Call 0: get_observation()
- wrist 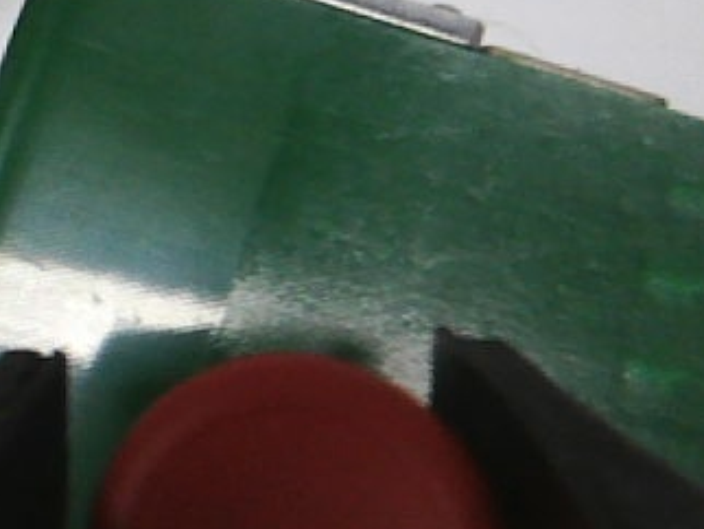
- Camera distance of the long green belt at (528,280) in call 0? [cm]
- I'd say 18.0 centimeters.
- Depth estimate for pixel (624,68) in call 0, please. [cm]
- 26.0 centimeters, roughly.
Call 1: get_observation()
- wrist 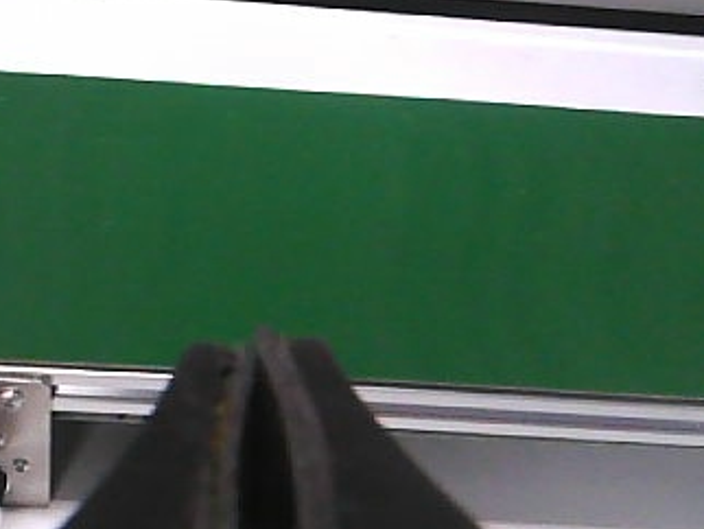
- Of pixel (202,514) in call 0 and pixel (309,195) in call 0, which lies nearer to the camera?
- It's pixel (202,514) in call 0.
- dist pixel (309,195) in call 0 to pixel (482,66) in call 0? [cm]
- I get 3.7 centimeters.
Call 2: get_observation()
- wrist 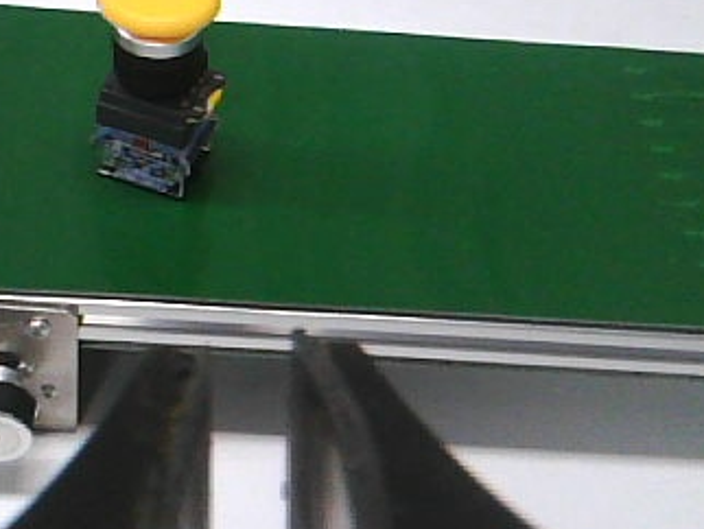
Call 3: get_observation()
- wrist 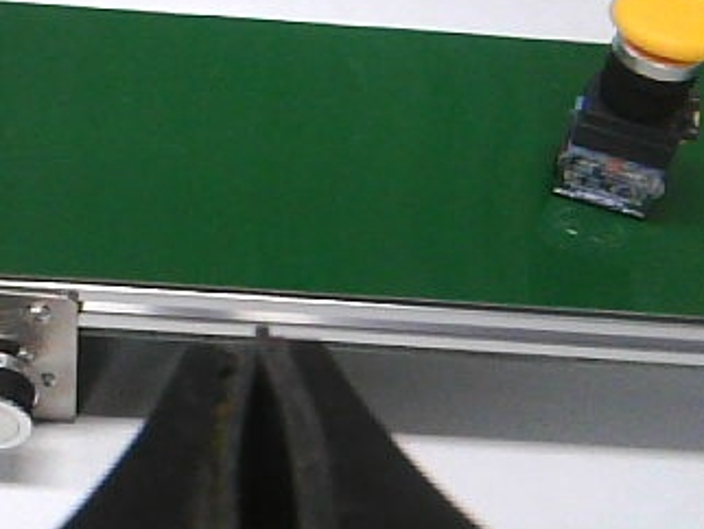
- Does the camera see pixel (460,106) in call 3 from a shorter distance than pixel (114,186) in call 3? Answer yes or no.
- no
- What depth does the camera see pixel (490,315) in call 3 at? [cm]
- I'd say 35.6 centimeters.
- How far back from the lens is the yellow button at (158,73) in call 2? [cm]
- 33.1 centimeters, roughly.
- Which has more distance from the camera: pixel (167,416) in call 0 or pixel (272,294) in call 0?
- It's pixel (272,294) in call 0.
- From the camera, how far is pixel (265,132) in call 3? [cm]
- 39.5 centimeters or so.
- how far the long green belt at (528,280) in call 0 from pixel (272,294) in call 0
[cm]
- Straight line: 4.2 centimeters.
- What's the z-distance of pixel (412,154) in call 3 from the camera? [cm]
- 39.8 centimeters.
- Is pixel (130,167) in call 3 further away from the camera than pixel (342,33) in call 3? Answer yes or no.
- no
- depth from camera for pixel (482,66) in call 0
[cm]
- I'd estimate 18.3 centimeters.
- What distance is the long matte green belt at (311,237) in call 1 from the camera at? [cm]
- Roughly 38.0 centimeters.
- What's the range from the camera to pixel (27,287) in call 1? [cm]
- Looks like 34.3 centimeters.
